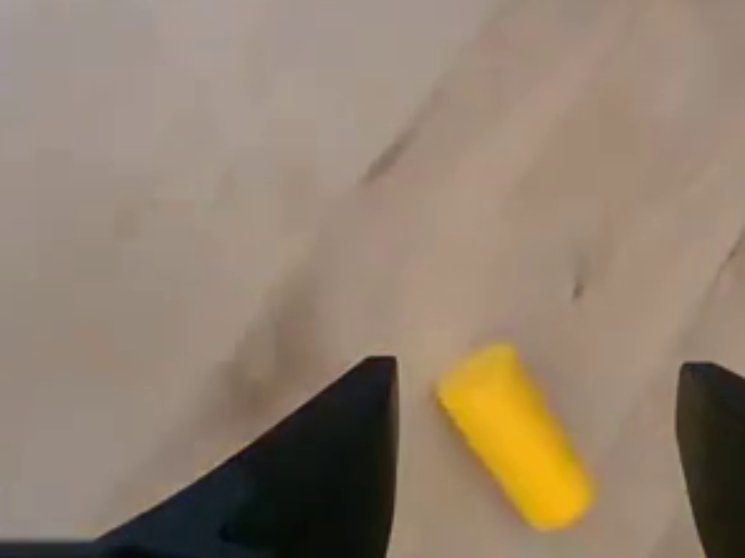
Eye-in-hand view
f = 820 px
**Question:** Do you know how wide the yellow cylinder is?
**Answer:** Around 1.2 in across.

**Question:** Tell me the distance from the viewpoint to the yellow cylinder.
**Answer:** Looks like 10.9 in.

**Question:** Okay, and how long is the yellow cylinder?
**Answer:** It's about 2.7 in long.

